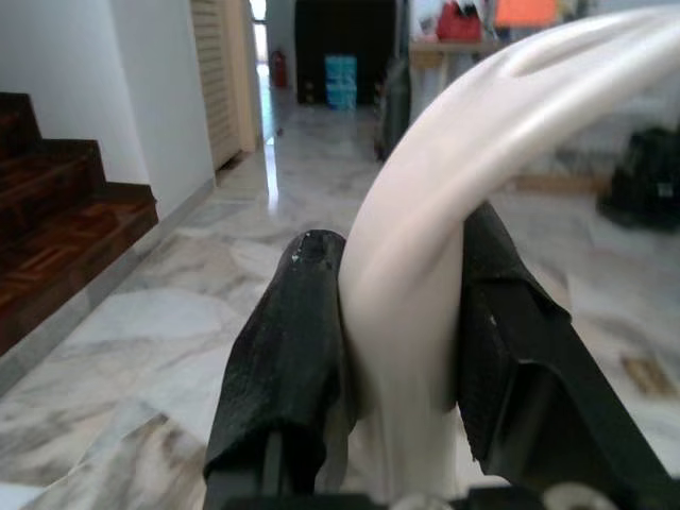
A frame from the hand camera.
Q: Which is the more distant of the surface at (444, 315) and the surface at (94, 445)?
A. the surface at (444, 315)
B. the surface at (94, 445)
A: B
Q: Guess how far the surface at (400, 475) is from the lens.
A. 3.1 inches
B. 1.9 inches
A: A
Q: Does the camera see the surface at (370, 307) at a greater distance than the surface at (85, 406)?
A. Yes
B. No
A: B
Q: How far is the surface at (155, 440) from where the picture was taken?
A. 36.8 inches
B. 54.6 inches
A: A
